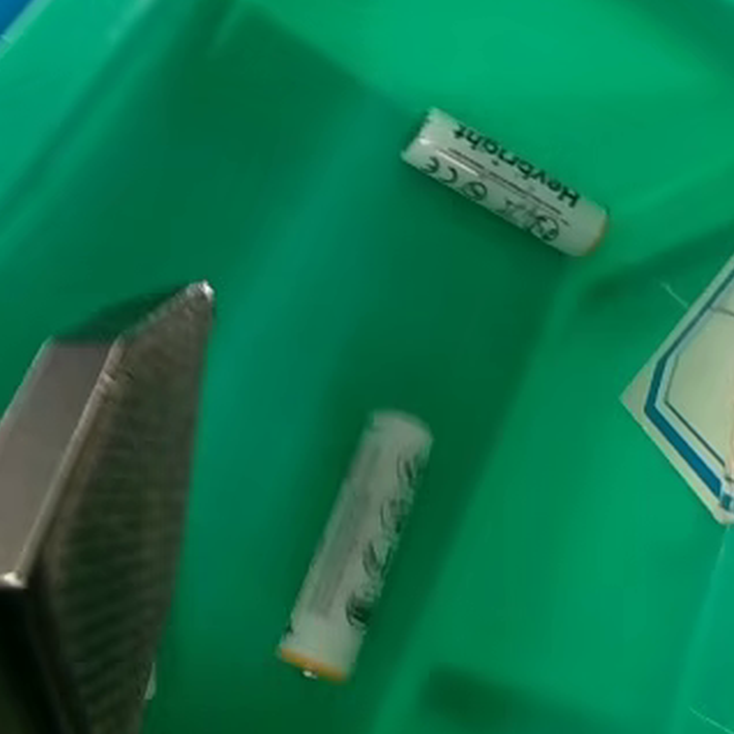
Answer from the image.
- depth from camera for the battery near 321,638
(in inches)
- Depth: 7.0 inches.
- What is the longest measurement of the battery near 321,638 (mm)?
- It's about 55 millimeters long.
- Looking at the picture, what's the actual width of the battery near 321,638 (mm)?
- Approximately 15 millimeters.
